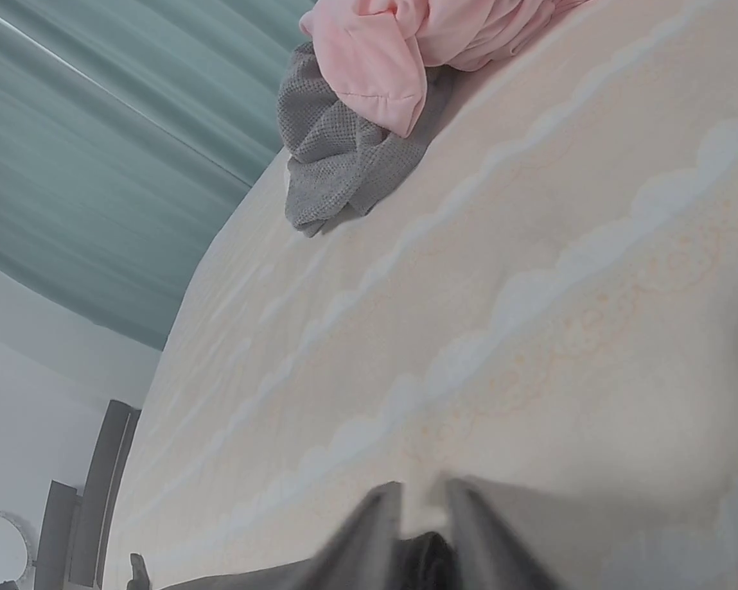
> Which of these is closer to the viewer: the point at (254, 330) or the point at (453, 133)?
The point at (453, 133).
> Give an estimate of the distance between the point at (254, 330) and the point at (164, 219).
1730 millimeters.
> Find the distance between the point at (403, 52) and the camera.
170 millimeters.
> camera-to-point at (164, 219) minus camera-to-point at (640, 85)?
1549 millimeters.
> The point at (532, 328) is how far from the camera?
90 millimeters.
